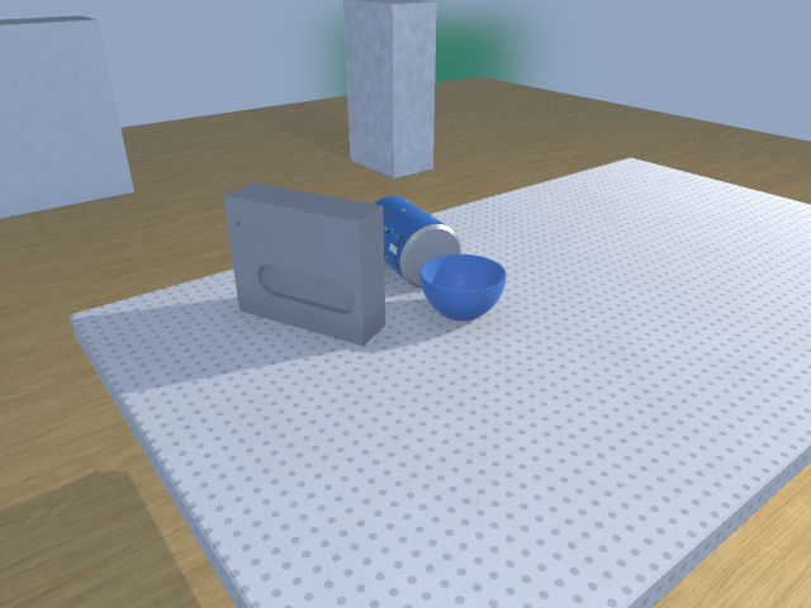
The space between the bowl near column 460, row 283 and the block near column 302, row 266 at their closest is 1.6 in.
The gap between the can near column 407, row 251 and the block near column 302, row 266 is 2.5 in.
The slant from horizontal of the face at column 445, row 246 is 90°.
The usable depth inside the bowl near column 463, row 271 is 1.6 in.
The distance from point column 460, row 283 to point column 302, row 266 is 7.0 in.
